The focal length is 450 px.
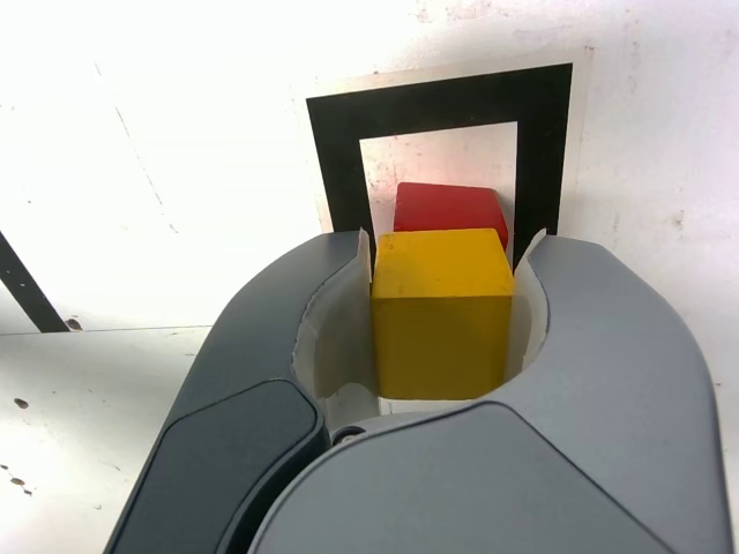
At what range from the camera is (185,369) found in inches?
10.68

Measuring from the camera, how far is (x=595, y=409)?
6.1 cm

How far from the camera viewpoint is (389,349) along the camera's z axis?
4.81 inches

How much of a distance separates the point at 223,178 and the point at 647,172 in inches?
6.87

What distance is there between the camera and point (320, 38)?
16.1 cm

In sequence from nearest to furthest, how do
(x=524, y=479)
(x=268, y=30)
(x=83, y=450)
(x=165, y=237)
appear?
1. (x=524, y=479)
2. (x=268, y=30)
3. (x=165, y=237)
4. (x=83, y=450)

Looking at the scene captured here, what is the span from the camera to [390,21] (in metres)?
0.156

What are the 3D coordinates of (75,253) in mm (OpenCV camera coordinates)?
(-148, -12, 228)

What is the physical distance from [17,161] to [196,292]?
0.098m

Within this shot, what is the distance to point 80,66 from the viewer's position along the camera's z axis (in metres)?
0.175

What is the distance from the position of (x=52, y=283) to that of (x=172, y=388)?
3.60 inches

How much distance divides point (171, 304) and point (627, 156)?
225 millimetres

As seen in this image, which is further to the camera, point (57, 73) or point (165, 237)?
point (165, 237)

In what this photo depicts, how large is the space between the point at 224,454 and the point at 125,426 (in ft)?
0.973

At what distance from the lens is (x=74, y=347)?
0.884ft

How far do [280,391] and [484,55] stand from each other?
0.141m

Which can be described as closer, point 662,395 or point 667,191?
point 662,395

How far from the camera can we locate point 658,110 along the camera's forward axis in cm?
16.3

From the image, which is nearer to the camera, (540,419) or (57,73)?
(540,419)

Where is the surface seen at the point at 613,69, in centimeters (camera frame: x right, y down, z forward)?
(8.7, -7.3, 15.7)

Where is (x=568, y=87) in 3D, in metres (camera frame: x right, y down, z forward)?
(0.073, -0.069, 0.162)

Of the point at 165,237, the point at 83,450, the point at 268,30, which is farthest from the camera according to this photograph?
the point at 83,450

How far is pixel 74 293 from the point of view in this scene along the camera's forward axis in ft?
0.802
